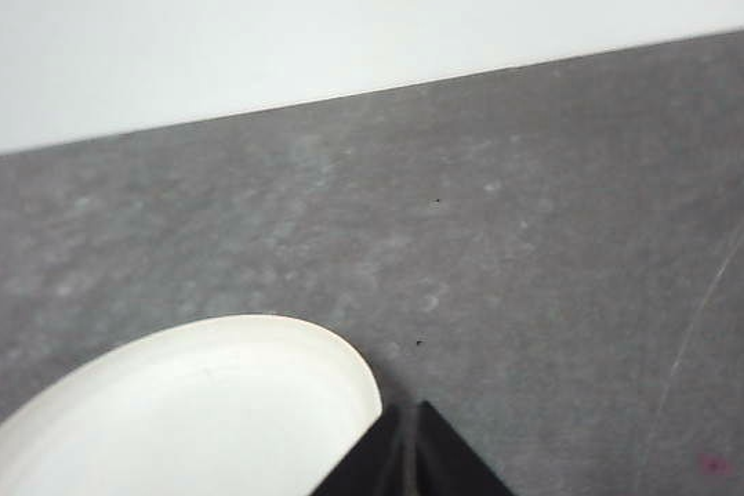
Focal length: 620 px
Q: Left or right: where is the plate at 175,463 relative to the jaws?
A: left
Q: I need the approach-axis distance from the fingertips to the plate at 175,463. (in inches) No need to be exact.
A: 6 inches
